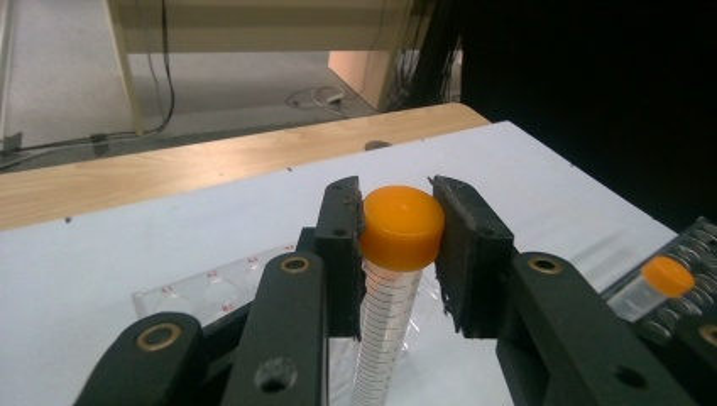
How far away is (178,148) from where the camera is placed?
1.374 feet

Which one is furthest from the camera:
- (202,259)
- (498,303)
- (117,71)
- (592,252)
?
(117,71)

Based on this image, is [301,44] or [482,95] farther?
[301,44]

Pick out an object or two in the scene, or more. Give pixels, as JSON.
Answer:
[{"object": "tube", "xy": [381, 337]}]

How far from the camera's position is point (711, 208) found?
2.818 ft

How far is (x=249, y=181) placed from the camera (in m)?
0.372

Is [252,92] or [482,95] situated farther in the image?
[252,92]

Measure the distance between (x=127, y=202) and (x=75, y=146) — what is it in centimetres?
131.2

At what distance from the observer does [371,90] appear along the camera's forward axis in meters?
1.951

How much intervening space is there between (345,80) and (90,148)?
1.357 m

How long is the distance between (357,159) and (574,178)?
0.311 m

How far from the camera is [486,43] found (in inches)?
52.54

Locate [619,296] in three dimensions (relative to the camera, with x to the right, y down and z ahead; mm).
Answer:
(161, 58, 223)

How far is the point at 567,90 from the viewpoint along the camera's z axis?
1.094 metres

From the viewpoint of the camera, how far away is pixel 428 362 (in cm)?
26.7

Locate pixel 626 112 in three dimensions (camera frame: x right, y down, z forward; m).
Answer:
(0.721, -0.239, 0.969)

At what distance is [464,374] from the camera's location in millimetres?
265

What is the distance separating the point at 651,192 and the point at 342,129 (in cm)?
91.3
